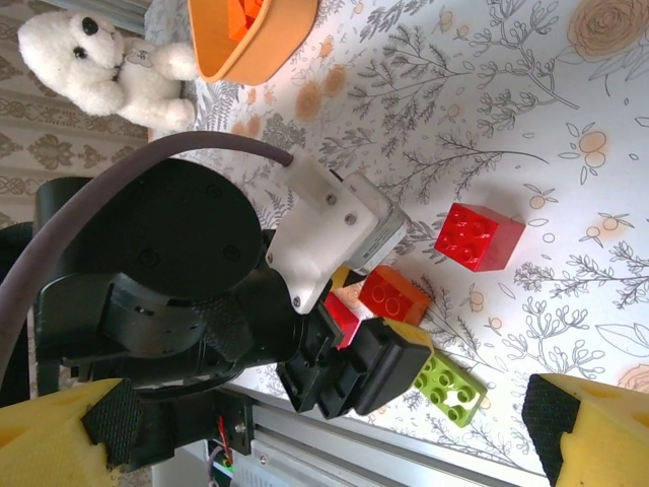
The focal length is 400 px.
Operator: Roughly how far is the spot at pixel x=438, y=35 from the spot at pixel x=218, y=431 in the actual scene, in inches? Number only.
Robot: 21
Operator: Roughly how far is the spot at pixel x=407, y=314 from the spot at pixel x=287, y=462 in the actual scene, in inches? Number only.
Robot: 10
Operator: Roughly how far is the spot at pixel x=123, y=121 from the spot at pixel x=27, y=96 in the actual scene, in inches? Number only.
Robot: 6
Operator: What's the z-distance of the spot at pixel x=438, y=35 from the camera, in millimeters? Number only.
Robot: 290
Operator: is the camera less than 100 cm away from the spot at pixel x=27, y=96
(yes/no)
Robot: Yes.
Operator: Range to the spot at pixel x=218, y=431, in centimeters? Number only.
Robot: 53
